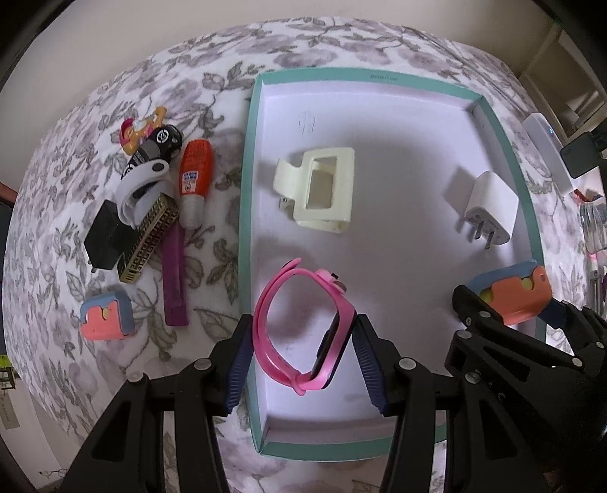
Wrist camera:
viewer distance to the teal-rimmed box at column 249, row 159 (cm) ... 14.3
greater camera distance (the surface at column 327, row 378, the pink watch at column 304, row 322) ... pink watch at column 304, row 322
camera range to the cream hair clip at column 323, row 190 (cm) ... 13.4
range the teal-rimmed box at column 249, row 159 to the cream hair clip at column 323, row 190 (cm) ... 5.5
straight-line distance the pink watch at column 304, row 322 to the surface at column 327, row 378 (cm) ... 5.3
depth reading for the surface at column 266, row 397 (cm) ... 14.2
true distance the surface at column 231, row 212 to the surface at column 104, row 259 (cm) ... 12.9
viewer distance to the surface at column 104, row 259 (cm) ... 15.2
